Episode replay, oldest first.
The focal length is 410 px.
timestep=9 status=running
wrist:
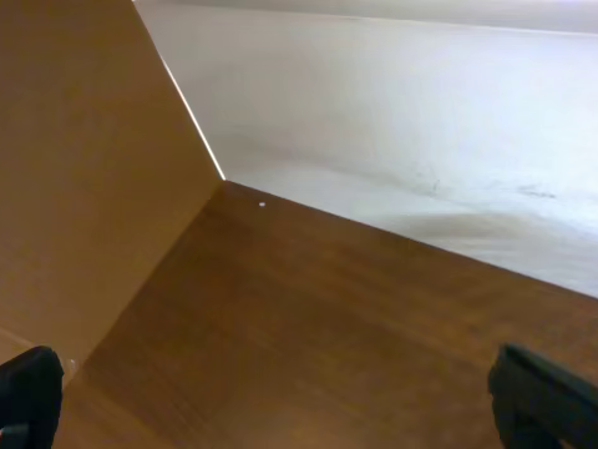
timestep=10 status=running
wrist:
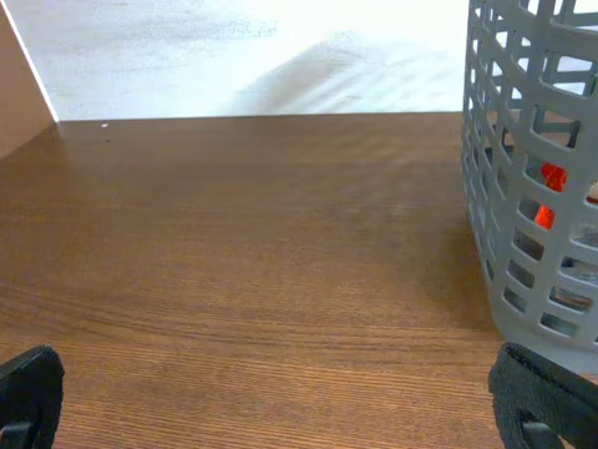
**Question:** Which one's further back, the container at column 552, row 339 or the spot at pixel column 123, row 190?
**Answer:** the spot at pixel column 123, row 190

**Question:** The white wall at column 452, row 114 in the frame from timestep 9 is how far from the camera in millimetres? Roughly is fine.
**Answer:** ~430 millimetres

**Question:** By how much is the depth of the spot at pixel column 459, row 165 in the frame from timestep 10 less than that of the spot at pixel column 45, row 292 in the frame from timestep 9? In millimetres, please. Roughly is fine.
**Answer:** 77 millimetres

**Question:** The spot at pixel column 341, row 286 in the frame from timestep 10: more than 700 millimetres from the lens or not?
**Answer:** no

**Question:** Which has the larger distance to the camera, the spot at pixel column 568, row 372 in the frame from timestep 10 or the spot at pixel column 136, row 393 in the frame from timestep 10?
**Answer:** the spot at pixel column 136, row 393 in the frame from timestep 10

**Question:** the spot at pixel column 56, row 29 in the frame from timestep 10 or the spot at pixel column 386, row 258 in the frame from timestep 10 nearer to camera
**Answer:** the spot at pixel column 386, row 258 in the frame from timestep 10

